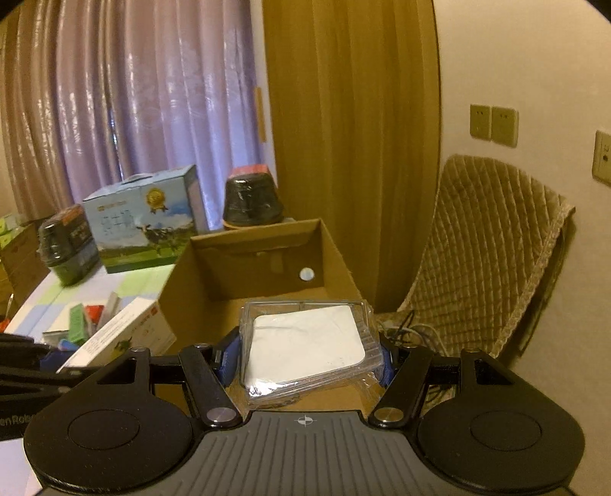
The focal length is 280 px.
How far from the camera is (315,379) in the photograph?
0.101m

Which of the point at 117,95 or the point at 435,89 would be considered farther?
the point at 117,95

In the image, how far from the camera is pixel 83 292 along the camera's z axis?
0.542 meters

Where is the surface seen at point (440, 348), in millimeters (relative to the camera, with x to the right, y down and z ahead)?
(388, 239, 721)

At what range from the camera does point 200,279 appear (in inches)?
17.50

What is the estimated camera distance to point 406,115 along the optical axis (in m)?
0.698

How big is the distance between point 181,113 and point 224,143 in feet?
0.988

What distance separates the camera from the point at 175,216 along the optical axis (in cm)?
56.6

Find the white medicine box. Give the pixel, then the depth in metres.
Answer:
[118, 335], 0.151 metres

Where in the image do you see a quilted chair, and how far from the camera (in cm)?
(488, 244), 55.2 cm

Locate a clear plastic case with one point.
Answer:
(309,343)

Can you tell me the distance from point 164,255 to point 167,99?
1117 millimetres

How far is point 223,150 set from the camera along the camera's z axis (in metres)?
1.381

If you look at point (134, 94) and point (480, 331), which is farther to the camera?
point (134, 94)

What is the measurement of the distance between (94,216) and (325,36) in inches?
28.14

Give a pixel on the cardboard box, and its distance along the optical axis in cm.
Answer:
[267,263], 46.0 cm

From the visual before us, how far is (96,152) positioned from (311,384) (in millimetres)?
1759

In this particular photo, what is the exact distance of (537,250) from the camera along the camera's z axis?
403mm

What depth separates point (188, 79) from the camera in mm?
1173

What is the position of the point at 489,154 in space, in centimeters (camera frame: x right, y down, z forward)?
(46.0, -27.2, 56.1)

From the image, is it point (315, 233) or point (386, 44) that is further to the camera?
point (386, 44)
